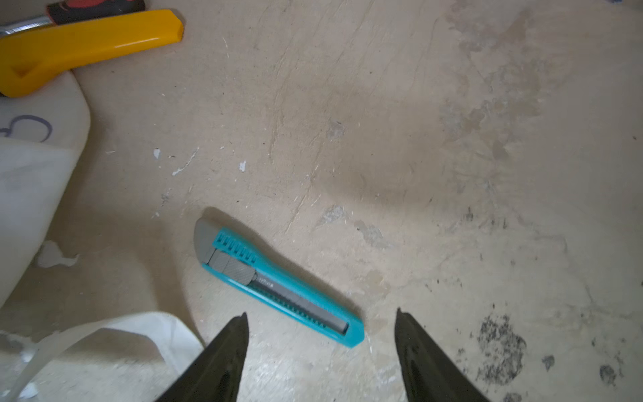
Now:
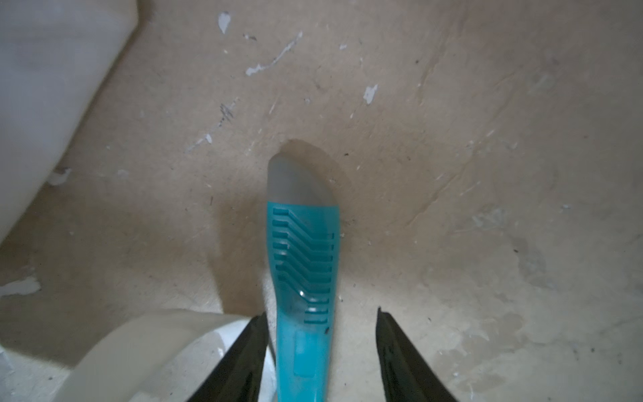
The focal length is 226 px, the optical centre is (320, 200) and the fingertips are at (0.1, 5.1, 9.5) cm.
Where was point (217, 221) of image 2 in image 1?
[169, 261]
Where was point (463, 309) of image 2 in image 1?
[339, 276]
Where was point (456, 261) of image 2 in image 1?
[323, 245]
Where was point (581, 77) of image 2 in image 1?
[356, 125]
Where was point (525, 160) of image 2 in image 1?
[342, 176]
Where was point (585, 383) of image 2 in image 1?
[444, 307]
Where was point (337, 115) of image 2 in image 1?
[227, 181]
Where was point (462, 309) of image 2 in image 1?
[338, 276]
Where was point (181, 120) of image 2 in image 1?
[140, 208]
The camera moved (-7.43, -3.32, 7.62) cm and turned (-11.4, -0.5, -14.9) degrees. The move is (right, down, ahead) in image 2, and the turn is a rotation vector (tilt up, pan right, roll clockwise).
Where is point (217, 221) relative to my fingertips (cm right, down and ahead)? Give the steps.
Match in image 1: (169, 261)
Lens distortion: small
With the camera's turn undone = (169, 261) rotated by (11.4, 0.5, 14.9) degrees = (170, 176)
Shift in x = 170 − 217 = -47 px
Pixels from centre = 170 − 320 = -150 px
Depth = (focal length × move right − pixels from centre × move ahead) / shift = (226 × (-7.43) − (-150) × 7.62) / (-47) = (-1679.18 − (-1143)) / (-47) = -536.18 / (-47) = 11.4 cm
Right of the camera = (x − centre x) × depth / focal length = (217 − 320) × 11.4 / 226 = -5.2 cm
Down from the camera = (y − centre y) × depth / focal length = (221 − 200) × 11.4 / 226 = 1.1 cm
Offset = (right, down, depth) − fingertips = (-5.2, 1.1, 11.4) − (0.1, 5.1, 9.5) = (-5.3, -4.0, 1.9) cm
Would the fingertips close on that exact spot? no
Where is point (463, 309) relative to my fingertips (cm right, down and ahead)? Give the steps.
Match in image 1: (339, 276)
Lens distortion: small
With the camera's turn undone = (339, 276) rotated by (11.4, 0.5, 14.9) degrees = (326, 231)
Shift in x = 326 − 463 = -137 px
Pixels from centre = 326 − 320 = 6 px
Depth = (focal length × move right − pixels from centre × move ahead) / shift = (226 × (-7.43) − 6 × 7.62) / (-137) = (-1679.18 − 45.72) / (-137) = -1724.9 / (-137) = 12.6 cm
Right of the camera ≈ 8.1 cm
Down from the camera ≈ 5.7 cm
Offset = (right, down, depth) − fingertips = (8.1, 5.7, 12.6) − (0.1, 5.1, 9.5) = (8.0, 0.6, 3.1) cm
Would the fingertips close on that exact spot? no
